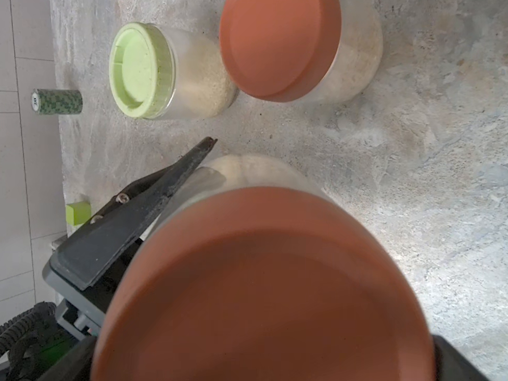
In a depth map where nearer surfaces are rendered brighter, which of the pale green lid @ [142, 78] or the rust-red lid @ [264, 339] would appear darker?
Answer: the pale green lid
To close the gap between the pale green lid @ [142, 78] and the jar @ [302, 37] by moving only the jar, which way should the arm slide it in the image, right or left?
Answer: left
If the pale green lid @ [142, 78] were moved across to the opposite side of the gripper, which way would it go in the image, left or right?
Answer: right
If a background remover erased everything farther away than the nearer of the rust-red lid @ [264, 339] and the jar, would the rust-red lid @ [264, 339] survive?
Answer: yes
If the rule is 'grab the pale green lid @ [142, 78] unless it is closer to the camera than the jar', should the pale green lid @ [142, 78] be grabbed?
Answer: yes
